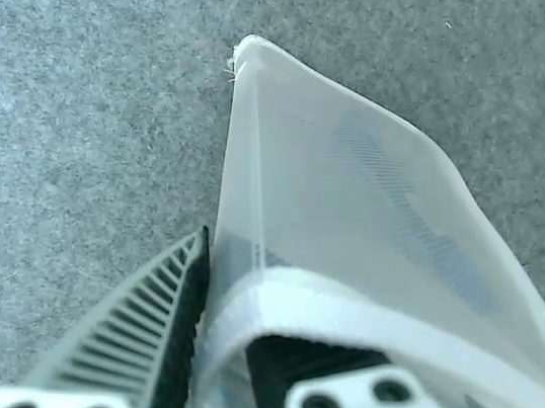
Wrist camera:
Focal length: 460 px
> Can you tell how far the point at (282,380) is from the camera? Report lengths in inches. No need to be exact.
About 3 inches.
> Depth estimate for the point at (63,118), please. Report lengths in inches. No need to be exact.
That's 9 inches.
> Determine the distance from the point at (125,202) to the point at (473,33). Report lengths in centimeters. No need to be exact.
The distance is about 22 centimeters.
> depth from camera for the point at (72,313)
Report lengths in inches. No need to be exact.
The depth is 10 inches.
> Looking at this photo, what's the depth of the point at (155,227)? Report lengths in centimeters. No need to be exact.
About 25 centimeters.
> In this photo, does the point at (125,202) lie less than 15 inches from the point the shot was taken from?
yes
